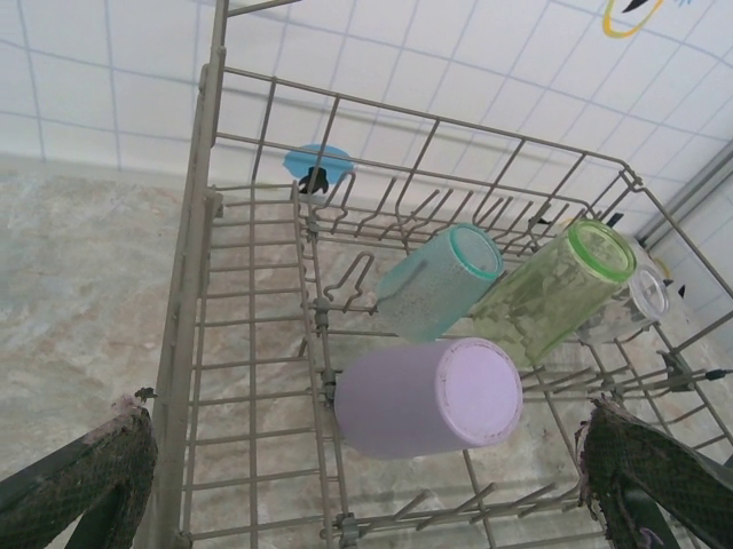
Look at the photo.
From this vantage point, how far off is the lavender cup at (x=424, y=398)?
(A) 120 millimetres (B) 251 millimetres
B
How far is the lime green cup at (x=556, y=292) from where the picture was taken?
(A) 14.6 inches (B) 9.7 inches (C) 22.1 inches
A
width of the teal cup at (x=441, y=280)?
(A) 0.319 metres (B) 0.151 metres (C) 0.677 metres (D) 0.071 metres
D
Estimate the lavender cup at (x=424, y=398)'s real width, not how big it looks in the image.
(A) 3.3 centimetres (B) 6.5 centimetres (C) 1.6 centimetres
B
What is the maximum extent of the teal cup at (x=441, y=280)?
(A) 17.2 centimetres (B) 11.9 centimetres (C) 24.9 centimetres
B
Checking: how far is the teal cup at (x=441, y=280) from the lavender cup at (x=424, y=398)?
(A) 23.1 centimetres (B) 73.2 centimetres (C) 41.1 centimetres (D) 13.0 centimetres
D
